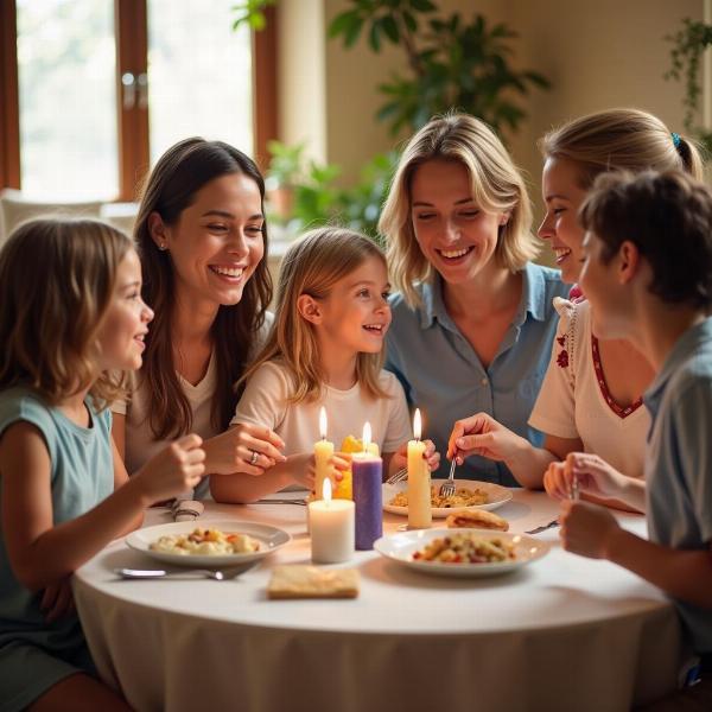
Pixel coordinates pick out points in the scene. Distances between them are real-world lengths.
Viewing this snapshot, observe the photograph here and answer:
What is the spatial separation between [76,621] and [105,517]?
292 mm

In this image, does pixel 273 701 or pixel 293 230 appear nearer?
pixel 273 701

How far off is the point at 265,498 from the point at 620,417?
2.55 feet

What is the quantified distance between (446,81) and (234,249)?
3.37 meters

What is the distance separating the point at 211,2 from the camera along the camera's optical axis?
6379 mm

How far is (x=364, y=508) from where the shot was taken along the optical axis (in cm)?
186

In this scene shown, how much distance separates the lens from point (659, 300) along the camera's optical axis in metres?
1.71

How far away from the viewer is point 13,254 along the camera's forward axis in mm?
1926

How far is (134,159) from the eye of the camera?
20.8ft

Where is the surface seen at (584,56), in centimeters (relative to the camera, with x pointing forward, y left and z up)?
(553, -119, 156)

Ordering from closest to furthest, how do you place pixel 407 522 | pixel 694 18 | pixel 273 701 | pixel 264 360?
pixel 273 701, pixel 407 522, pixel 264 360, pixel 694 18

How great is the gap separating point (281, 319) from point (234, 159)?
0.41 metres

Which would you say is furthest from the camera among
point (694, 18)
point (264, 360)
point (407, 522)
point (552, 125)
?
point (552, 125)

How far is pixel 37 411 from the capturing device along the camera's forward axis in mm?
1858

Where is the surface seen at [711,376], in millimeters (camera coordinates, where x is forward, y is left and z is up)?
(1594, -532, -31)

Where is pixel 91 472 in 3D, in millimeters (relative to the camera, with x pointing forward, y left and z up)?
(1986, 493, -218)

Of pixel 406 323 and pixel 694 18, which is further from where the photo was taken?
pixel 694 18

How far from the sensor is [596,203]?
1.77 meters

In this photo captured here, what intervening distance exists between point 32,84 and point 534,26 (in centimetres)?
290

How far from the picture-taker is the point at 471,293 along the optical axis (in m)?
2.92

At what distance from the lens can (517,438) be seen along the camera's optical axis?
235cm

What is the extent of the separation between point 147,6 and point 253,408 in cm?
439

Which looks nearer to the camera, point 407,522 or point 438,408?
point 407,522
